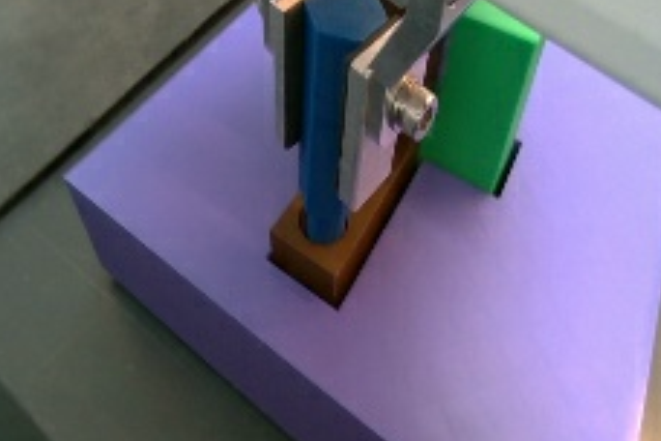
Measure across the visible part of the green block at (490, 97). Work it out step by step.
Real span ≈ 3.2 cm
Edge pixels: (440, 84), (524, 107)
Span in pixels = √((524 − 440)² + (107 − 84)²) = 87 px
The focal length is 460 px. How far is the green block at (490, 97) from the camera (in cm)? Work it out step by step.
Distance = focal length × real span ÷ span in pixels = 460 × 3.2 ÷ 87 = 16.9 cm
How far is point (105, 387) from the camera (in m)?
0.211
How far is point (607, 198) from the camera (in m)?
0.190
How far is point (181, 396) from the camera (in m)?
0.208
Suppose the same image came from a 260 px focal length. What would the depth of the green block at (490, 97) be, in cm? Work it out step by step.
Distance = focal length × real span ÷ span in pixels = 260 × 3.2 ÷ 87 = 9.6 cm
